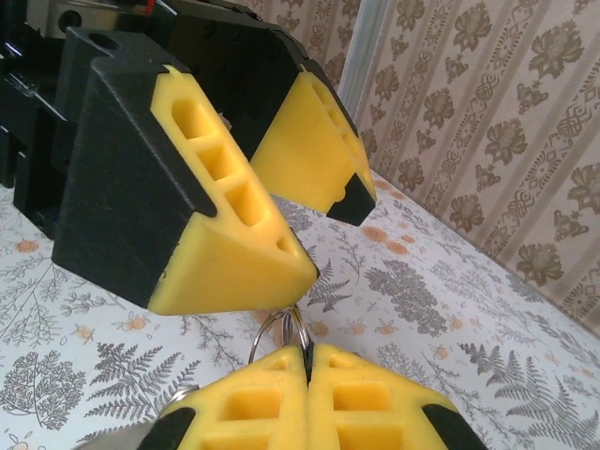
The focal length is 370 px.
How far from the camera would you say point x=410, y=31 is?

approximately 68.9 cm

From the camera's point of view, which is nearer: point x=71, y=178 or point x=231, y=318?

point x=71, y=178

Depth to point x=212, y=331, please.

approximately 35.8 cm

Could you tell me how far apart point x=231, y=318 and point x=71, y=178 really are?

approximately 31.3 cm

Depth of point x=40, y=118 from the viewer?

approximately 9.0 cm

How far is point x=29, y=119 from me, looking through this camera?

approximately 9.1 cm

Quick one: depth of point x=526, y=46?

approximately 53.0 cm

